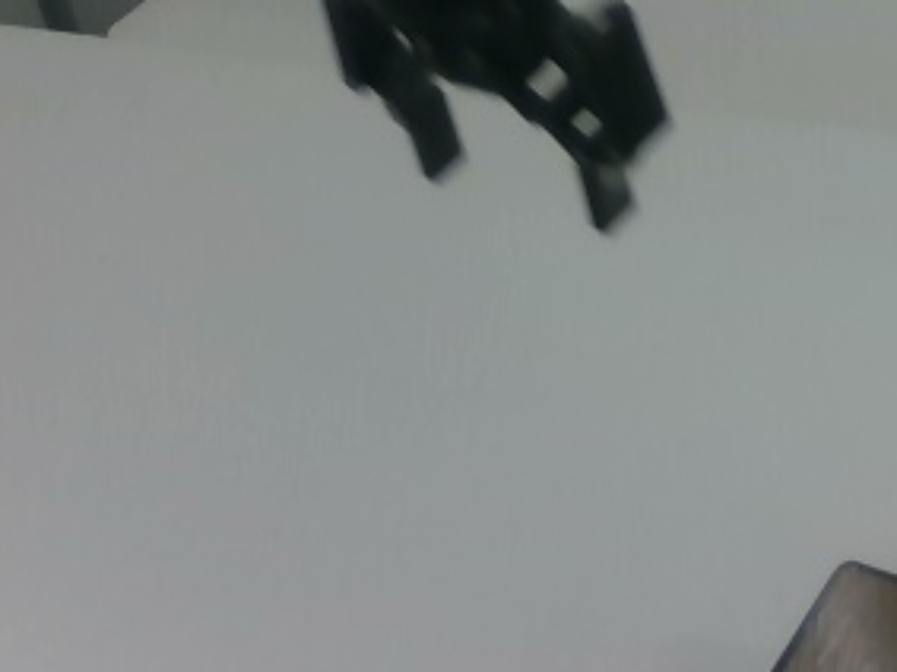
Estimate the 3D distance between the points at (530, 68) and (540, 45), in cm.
1.4
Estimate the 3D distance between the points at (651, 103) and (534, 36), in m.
0.051
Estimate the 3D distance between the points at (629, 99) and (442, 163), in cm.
13.1
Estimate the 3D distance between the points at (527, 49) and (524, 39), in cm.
0.4
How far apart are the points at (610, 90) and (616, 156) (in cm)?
3.0
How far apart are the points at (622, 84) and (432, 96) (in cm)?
12.2
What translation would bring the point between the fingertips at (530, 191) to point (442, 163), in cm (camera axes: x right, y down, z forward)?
-3.8, -1.2, 1.9
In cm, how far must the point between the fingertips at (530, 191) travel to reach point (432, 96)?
5.7
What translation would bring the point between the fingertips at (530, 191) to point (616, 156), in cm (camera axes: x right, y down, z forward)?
3.3, -1.3, -7.7
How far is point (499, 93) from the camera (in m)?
0.732
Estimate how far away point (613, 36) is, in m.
0.698
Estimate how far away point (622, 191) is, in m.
0.749
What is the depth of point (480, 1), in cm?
69.3
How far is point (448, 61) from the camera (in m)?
0.749
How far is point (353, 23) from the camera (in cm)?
77.3
